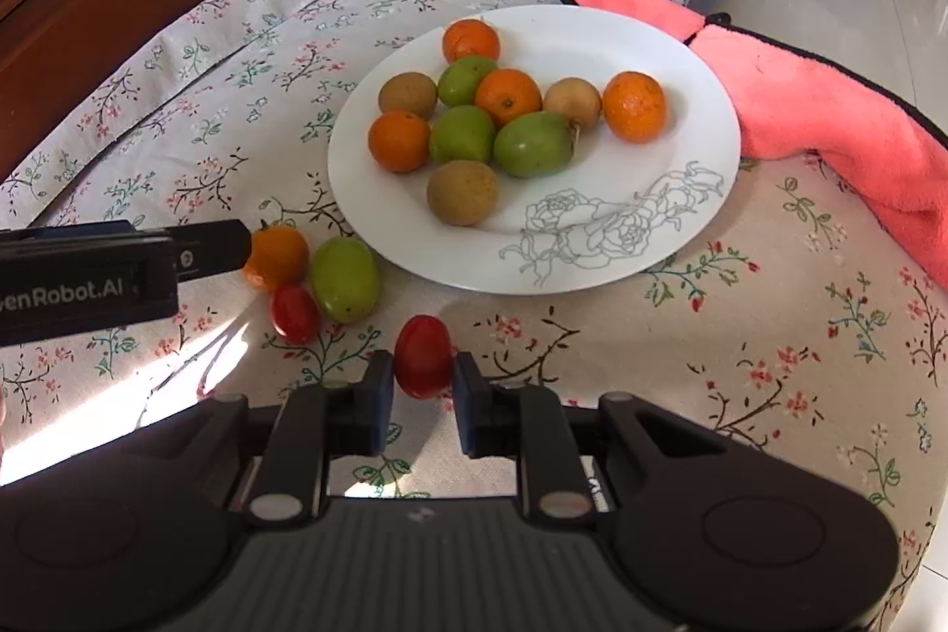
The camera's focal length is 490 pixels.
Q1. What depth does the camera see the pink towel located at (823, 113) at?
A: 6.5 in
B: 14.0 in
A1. A: 6.5 in

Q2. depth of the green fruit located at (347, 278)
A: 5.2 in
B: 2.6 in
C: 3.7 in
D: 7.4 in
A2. D: 7.4 in

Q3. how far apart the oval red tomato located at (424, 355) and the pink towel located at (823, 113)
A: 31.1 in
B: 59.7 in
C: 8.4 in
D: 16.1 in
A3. C: 8.4 in

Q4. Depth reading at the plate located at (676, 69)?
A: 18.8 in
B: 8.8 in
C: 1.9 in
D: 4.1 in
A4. B: 8.8 in

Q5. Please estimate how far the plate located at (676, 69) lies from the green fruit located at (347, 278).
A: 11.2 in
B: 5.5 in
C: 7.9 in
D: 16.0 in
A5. C: 7.9 in

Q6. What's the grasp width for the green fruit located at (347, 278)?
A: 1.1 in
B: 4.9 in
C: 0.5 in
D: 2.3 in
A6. A: 1.1 in

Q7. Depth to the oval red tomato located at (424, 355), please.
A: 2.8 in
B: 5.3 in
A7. B: 5.3 in

